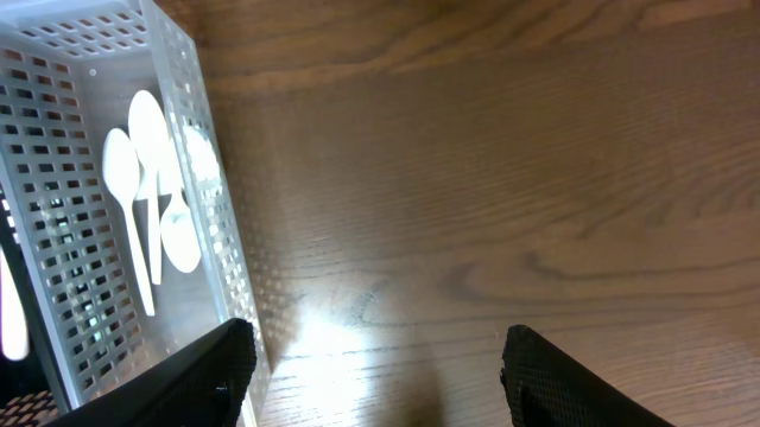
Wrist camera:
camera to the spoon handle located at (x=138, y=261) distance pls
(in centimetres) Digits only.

34.3

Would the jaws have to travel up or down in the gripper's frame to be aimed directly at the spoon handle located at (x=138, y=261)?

down

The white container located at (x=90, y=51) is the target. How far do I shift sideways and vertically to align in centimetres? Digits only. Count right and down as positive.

[-23.4, -6.1]

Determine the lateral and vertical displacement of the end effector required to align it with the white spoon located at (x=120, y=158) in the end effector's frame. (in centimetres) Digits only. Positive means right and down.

[-22.1, 2.3]

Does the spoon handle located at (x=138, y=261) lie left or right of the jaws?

left

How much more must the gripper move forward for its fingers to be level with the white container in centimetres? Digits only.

26.3

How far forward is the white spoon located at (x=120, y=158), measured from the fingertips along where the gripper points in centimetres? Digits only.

24.4

